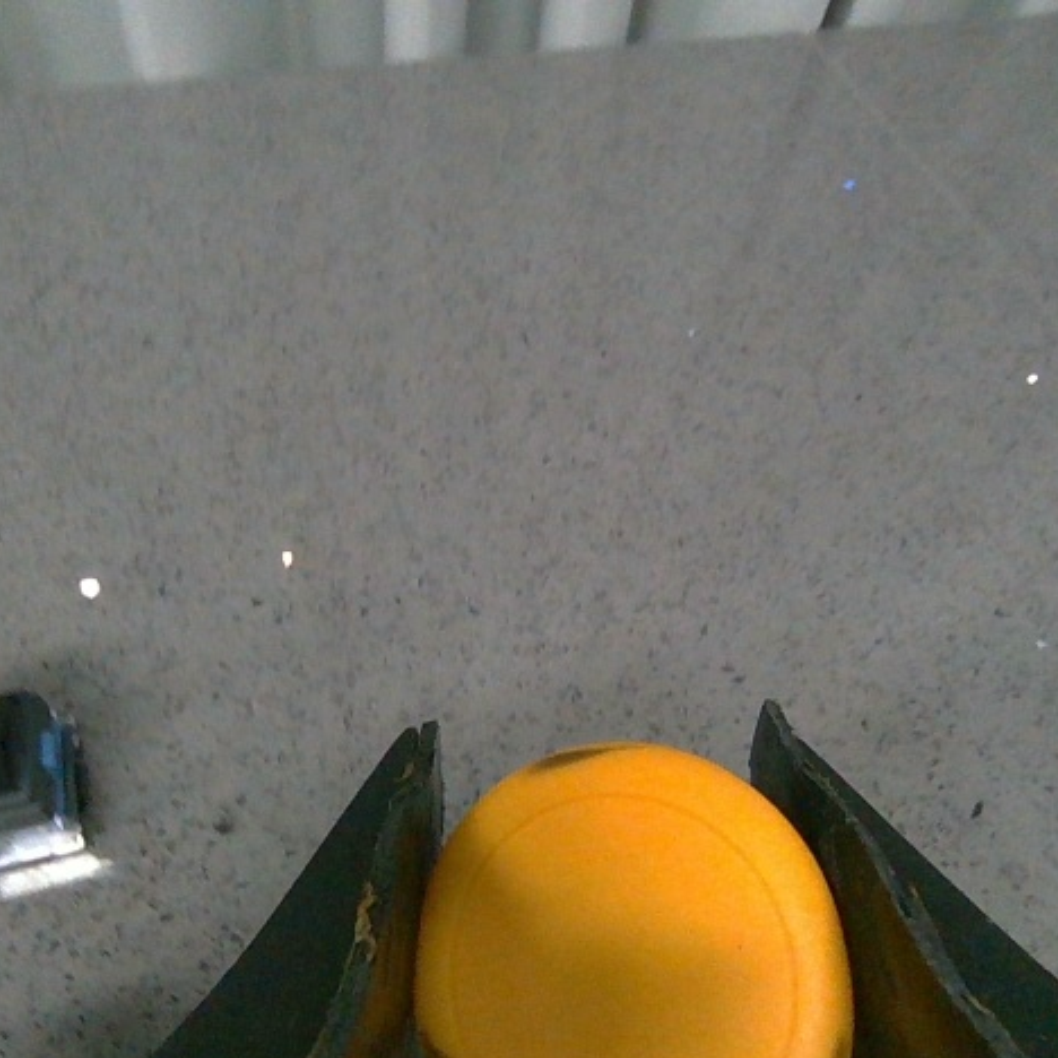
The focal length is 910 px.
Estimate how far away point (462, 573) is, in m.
0.271
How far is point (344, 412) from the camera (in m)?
0.302
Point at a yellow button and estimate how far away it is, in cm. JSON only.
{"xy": [631, 928], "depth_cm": 7.5}
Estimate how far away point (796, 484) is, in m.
0.302
